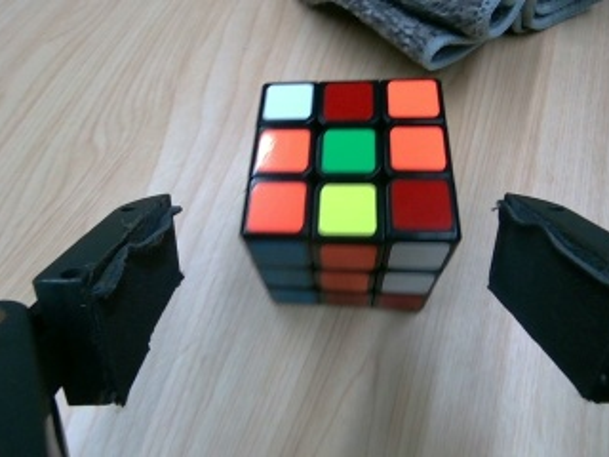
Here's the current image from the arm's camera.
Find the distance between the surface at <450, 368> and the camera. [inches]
About 5.5 in
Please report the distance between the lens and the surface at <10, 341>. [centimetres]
About 6.0 cm
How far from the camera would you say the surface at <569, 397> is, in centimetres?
About 13.1 cm
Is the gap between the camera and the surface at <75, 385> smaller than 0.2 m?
Yes
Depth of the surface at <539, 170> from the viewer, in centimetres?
About 17.1 cm
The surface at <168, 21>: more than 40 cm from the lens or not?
No
